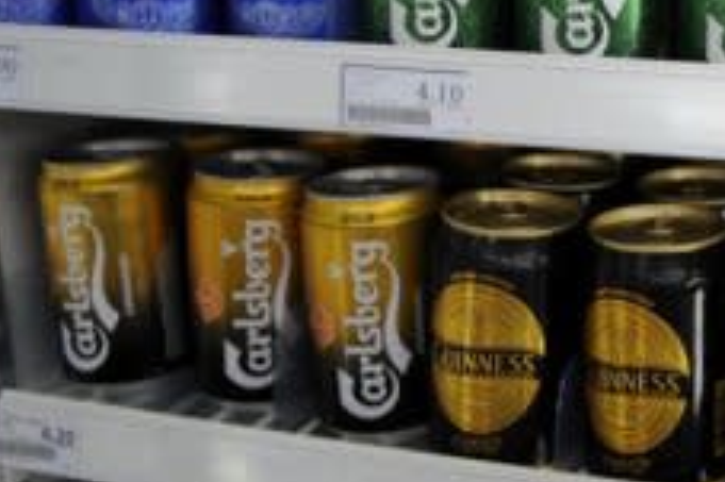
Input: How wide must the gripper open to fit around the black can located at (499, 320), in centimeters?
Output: 6.1 cm.
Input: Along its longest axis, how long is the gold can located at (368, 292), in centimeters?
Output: 12.0 cm.
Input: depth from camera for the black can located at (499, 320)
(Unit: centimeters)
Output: 94.6 cm.
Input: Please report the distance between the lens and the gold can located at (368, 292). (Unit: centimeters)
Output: 97.7 cm.
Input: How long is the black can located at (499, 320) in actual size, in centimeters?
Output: 11.9 cm.
